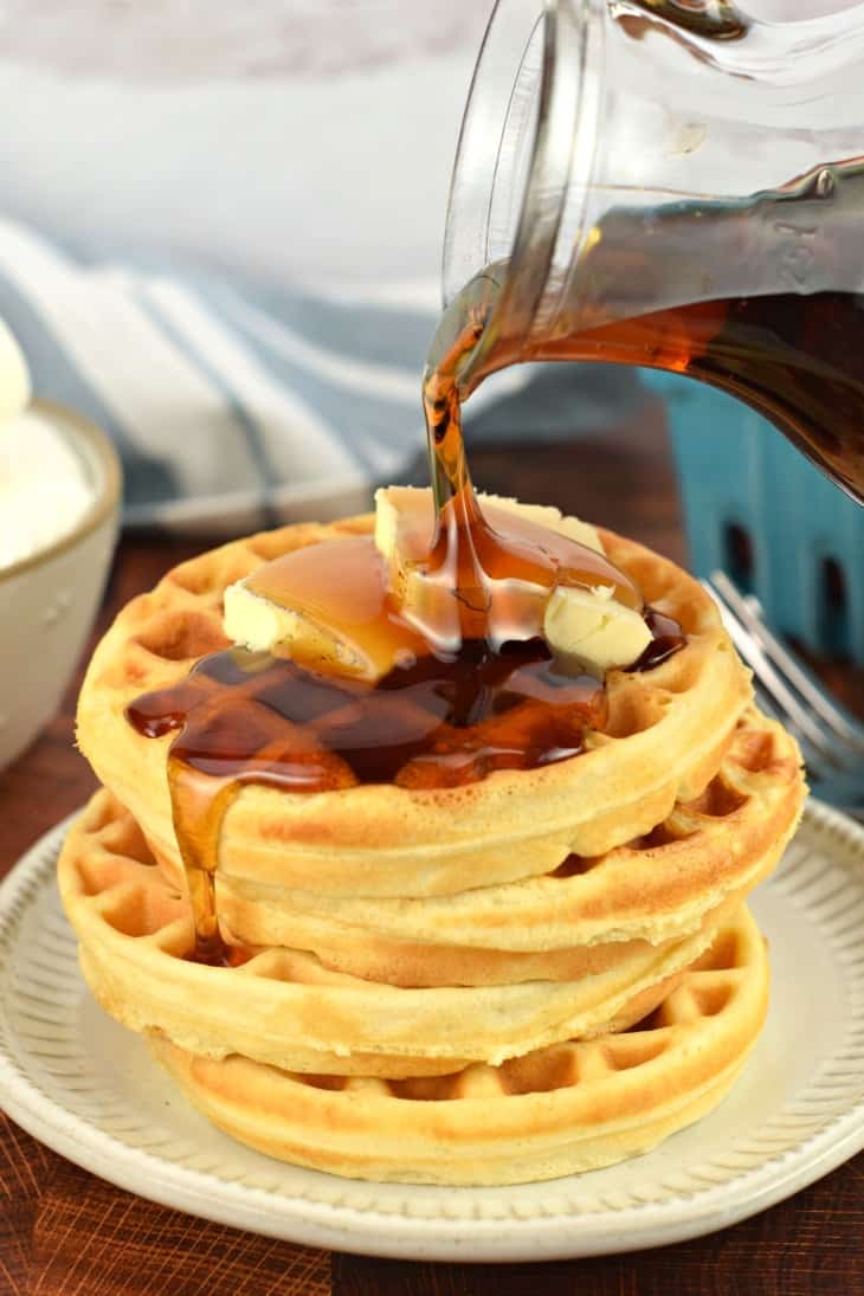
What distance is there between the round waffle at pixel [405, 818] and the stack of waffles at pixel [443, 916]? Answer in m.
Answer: 0.017 metres
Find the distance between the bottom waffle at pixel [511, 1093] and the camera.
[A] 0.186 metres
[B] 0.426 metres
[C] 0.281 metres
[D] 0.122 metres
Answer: B
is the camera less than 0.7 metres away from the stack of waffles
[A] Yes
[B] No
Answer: A
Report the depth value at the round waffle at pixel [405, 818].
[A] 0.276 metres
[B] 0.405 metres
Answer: B
